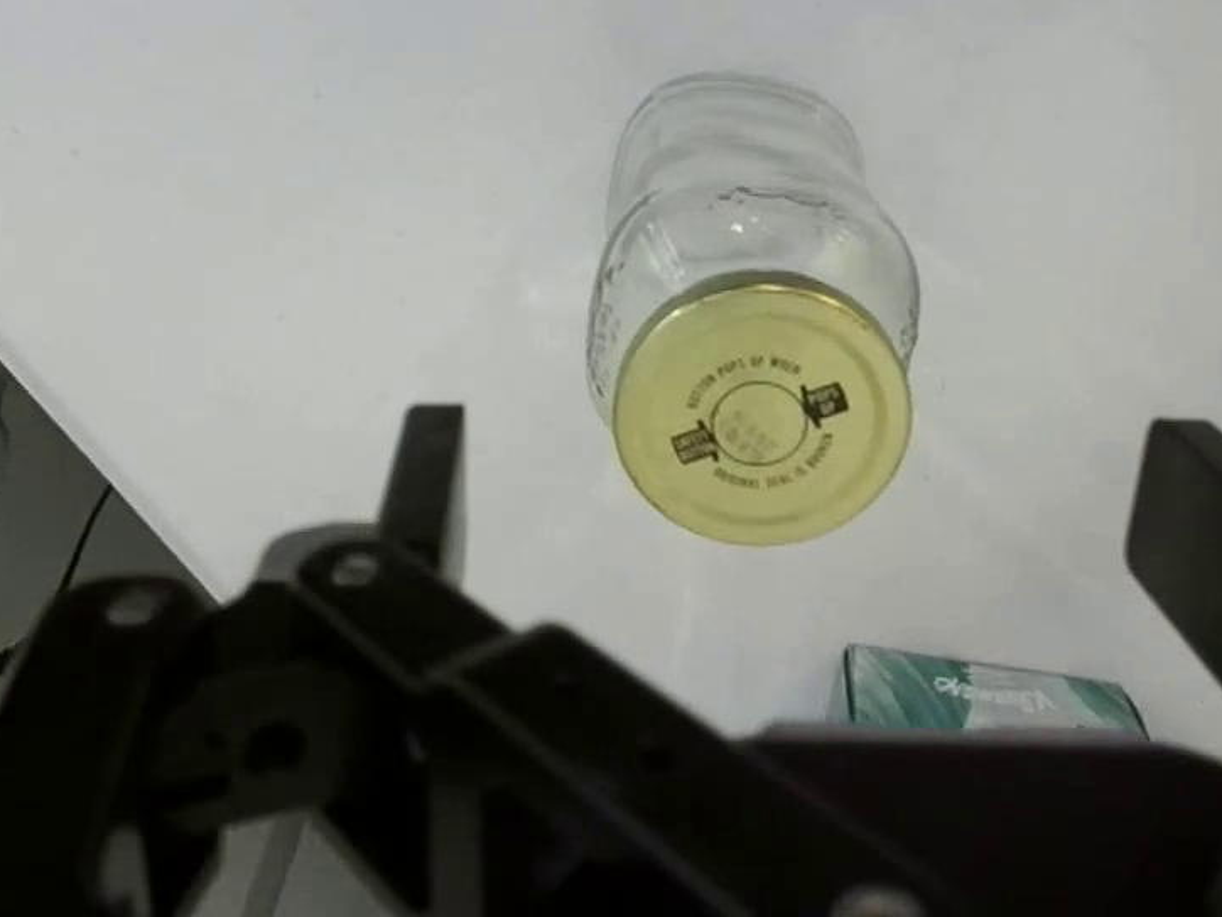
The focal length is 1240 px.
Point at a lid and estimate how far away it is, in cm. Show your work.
Location: (758, 396)
Edges: (625, 364), (900, 456)
Size in pixels = sqrt((900 - 625)^2 + (456 - 364)^2) = 290 px
True size: about 6.4 cm
Depth = focal length * true size / size in pixels = 1240 * 6.4 / 290 = 27.4 cm
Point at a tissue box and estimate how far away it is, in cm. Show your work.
Location: (900, 691)
Edges: (838, 681), (1142, 725)
Size in pixels = sqrt((1142 - 838)^2 + (725 - 681)^2) = 307 px
True size: about 12.1 cm
Depth = focal length * true size / size in pixels = 1240 * 12.1 / 307 = 48.9 cm
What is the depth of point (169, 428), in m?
0.500
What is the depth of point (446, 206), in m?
0.452
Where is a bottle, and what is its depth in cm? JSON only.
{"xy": [758, 286], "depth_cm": 26.3}
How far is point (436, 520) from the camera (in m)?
0.124
